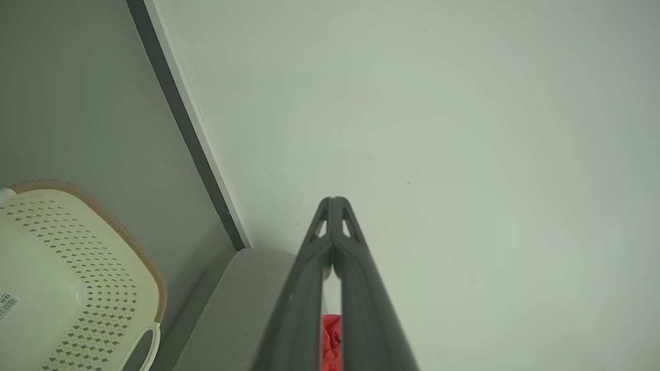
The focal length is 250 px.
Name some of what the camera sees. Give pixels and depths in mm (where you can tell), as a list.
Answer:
- basket (78, 242): 329 mm
- clothing (331, 335)
- seat (231, 308): 588 mm

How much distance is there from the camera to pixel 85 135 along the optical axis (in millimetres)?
428

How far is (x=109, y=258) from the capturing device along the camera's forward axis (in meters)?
0.356

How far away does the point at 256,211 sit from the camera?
0.752 metres

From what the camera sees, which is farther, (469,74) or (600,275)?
(600,275)

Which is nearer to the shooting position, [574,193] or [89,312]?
[89,312]

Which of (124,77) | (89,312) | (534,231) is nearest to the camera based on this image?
(89,312)

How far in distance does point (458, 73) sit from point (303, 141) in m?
0.362

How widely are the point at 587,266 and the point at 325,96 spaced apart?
838 mm

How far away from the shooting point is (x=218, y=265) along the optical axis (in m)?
0.776

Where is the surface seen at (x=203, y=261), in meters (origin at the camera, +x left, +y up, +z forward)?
(0.379, -0.195, 0.730)

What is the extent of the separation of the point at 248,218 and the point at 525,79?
75.0cm

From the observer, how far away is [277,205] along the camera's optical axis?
2.418 feet

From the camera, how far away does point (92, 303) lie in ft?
1.309

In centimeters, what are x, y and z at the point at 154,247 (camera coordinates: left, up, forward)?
(41.8, -12.1, 57.2)

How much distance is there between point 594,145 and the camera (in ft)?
1.568

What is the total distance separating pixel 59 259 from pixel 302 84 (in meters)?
0.526

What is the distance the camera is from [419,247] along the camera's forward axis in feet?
2.322
